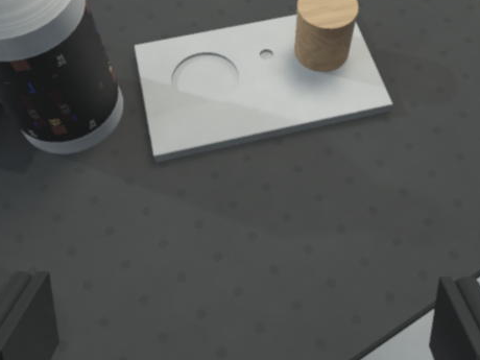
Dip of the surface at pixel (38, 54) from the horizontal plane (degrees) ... 89°
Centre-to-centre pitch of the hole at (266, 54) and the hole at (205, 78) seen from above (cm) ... 4.8 cm
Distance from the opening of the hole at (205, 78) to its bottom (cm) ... 0.3 cm
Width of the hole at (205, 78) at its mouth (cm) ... 4.7 cm
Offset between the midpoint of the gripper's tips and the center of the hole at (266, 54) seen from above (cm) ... 22.9 cm
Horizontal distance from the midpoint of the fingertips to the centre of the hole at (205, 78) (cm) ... 21.1 cm
